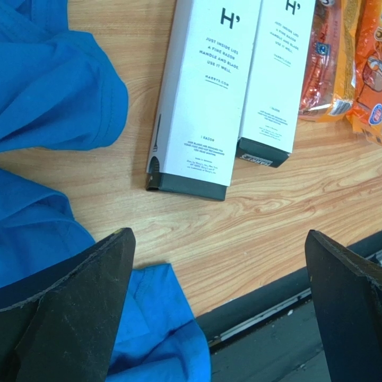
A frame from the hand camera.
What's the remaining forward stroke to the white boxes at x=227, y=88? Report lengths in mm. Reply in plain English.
141 mm in the pointing direction.
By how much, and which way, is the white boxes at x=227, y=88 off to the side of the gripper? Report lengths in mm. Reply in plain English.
Something like 4 mm to the right.
